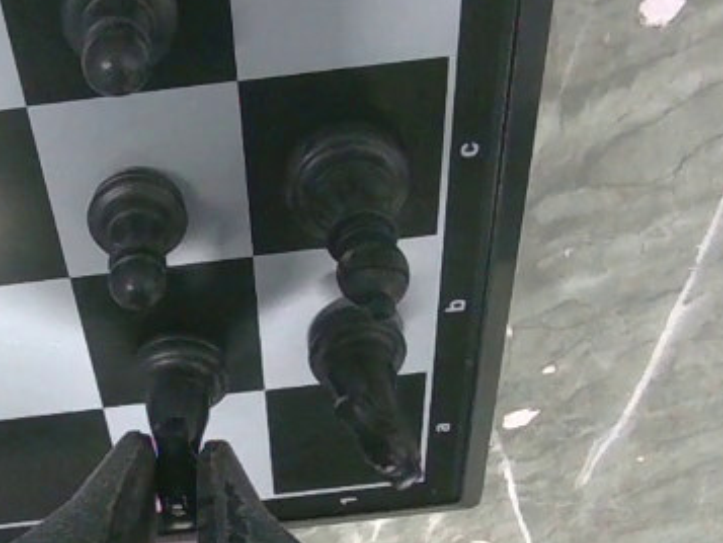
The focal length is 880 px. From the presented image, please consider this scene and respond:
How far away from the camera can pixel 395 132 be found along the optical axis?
0.141 m

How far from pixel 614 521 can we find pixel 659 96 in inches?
4.82

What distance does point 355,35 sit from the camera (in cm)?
13.1

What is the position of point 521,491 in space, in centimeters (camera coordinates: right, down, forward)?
(4.0, 5.6, 22.7)

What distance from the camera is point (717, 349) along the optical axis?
0.686ft

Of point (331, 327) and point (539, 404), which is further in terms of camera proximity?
point (539, 404)

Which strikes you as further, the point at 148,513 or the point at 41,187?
the point at 41,187

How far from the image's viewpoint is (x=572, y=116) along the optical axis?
16.6 centimetres

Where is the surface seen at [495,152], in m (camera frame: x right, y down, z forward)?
(0.021, -0.019, 0.148)

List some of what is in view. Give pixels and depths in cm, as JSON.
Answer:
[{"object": "black pawn", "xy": [179, 379], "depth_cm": 15.1}]

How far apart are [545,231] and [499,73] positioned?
0.048 metres

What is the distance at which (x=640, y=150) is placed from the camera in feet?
0.569

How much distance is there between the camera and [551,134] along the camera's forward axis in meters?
0.168

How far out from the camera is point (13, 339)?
0.149 meters

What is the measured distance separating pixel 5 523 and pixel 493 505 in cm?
12.2

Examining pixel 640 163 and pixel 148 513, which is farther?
pixel 640 163

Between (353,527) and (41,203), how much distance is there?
0.127m

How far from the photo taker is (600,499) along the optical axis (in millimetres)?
234
